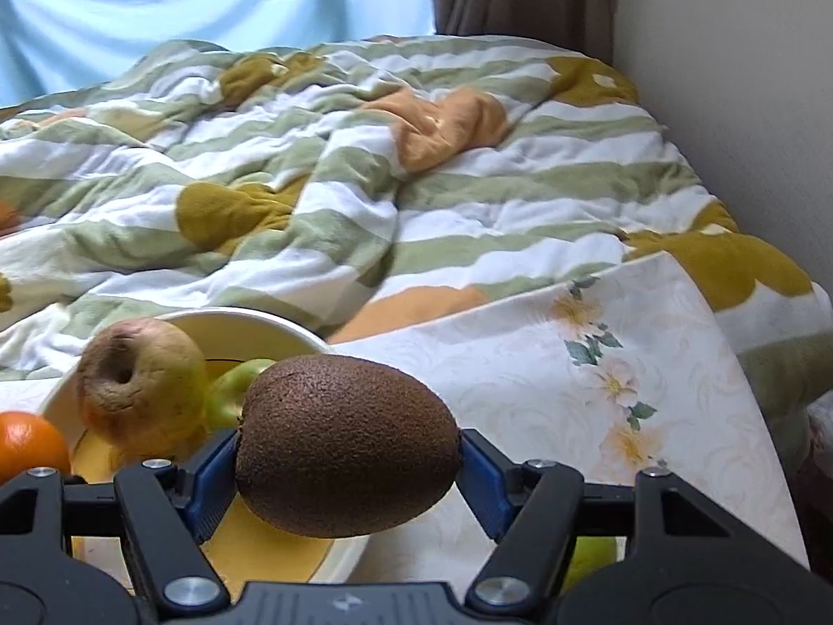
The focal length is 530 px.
Query: please estimate depth for the kiwi
(in centimetres)
Result: About 11.3cm.
Query: How wide does the kiwi measure? (in centimetres)
Result: About 5.2cm.
